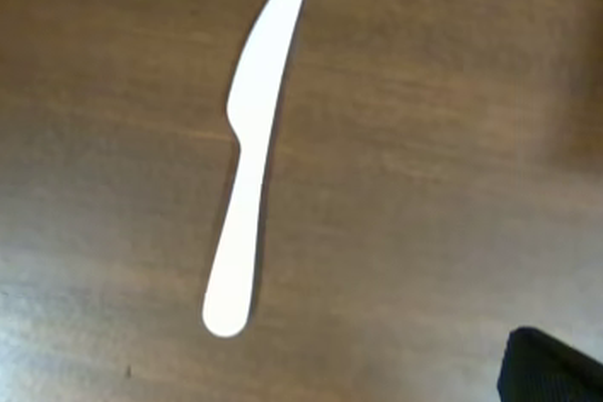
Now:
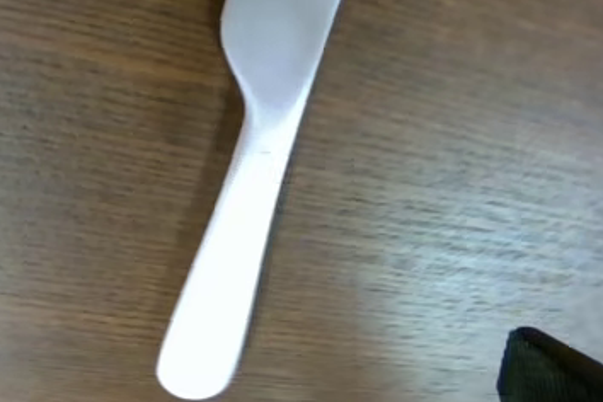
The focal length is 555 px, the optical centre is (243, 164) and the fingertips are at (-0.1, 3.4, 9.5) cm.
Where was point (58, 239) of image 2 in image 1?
[145, 228]
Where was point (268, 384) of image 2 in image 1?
[279, 335]
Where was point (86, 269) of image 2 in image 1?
[163, 247]
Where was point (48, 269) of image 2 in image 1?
[140, 248]
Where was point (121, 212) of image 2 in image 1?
[183, 211]
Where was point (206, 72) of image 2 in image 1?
[222, 132]
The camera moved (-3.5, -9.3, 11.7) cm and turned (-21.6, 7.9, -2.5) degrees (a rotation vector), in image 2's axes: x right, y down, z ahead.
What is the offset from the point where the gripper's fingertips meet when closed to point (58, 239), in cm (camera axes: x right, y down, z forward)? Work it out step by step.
Match in image 1: (145, 228)
Lens distortion: small
Without the rotation = (145, 228) rotated by (21.6, -7.9, 2.5) degrees = (60, 7)
Parallax in y = 7 − 239 = -232 px
Pixels from centre = 7 − 164 = -157 px
Depth = (focal length × move down − pixels from centre × move ahead) ÷ parallax = (555 × (-9.3) − (-157) × 11.7) ÷ (-232) = (-5161.5 − (-1836.9)) ÷ (-232) = -3324.6 ÷ (-232) = 14.3 cm
Right of the camera = (x − centre x) × depth ÷ focal length = (58 − 243) × 14.3 ÷ 555 = -4.8 cm
Down from the camera = (y − centre y) × depth ÷ focal length = (239 − 164) × 14.3 ÷ 555 = 1.9 cm
Offset = (right, down, depth) − fingertips = (-4.8, 1.9, 14.3) − (-0.1, 3.4, 9.5) = (-4.7, -1.5, 4.8) cm
Is that point where the fingertips would close? no
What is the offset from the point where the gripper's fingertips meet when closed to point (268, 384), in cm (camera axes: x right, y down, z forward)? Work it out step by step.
Match in image 1: (279, 335)
Lens distortion: small
Without the rotation = (279, 335) rotated by (21.6, -7.9, 2.5) degrees = (199, 120)
Parallax in y = 120 − 384 = -264 px
Pixels from centre = 120 − 164 = -44 px
Depth = (focal length × move down − pixels from centre × move ahead) ÷ parallax = (555 × (-9.3) − (-44) × 11.7) ÷ (-264) = (-5161.5 − (-514.8)) ÷ (-264) = -4646.7 ÷ (-264) = 17.6 cm
Right of the camera = (x − centre x) × depth ÷ focal length = (268 − 243) × 17.6 ÷ 555 = 0.8 cm
Down from the camera = (y − centre y) × depth ÷ focal length = (384 − 164) × 17.6 ÷ 555 = 7.0 cm
Offset = (right, down, depth) − fingertips = (0.8, 7.0, 17.6) − (-0.1, 3.4, 9.5) = (0.9, 3.6, 8.1) cm
Is that point where the fingertips would close? no
